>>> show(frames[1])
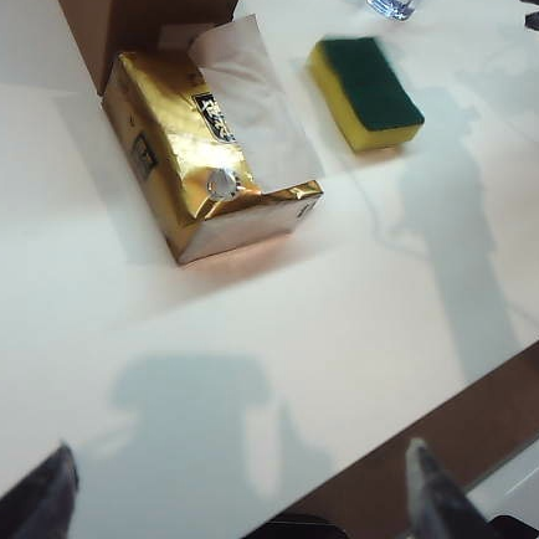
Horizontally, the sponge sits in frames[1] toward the right.
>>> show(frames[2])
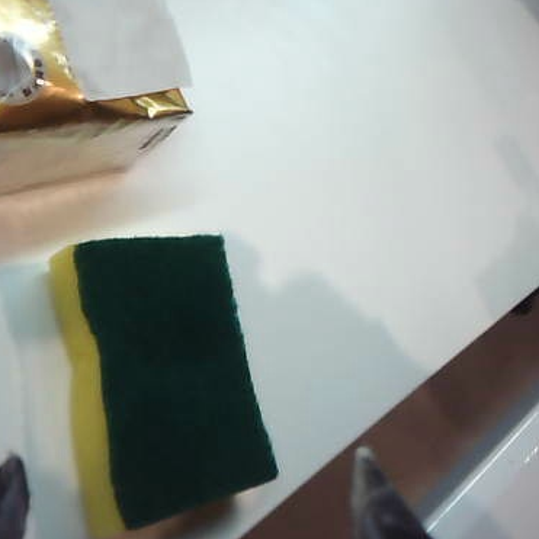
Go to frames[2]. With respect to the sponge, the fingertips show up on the right side of the frame.
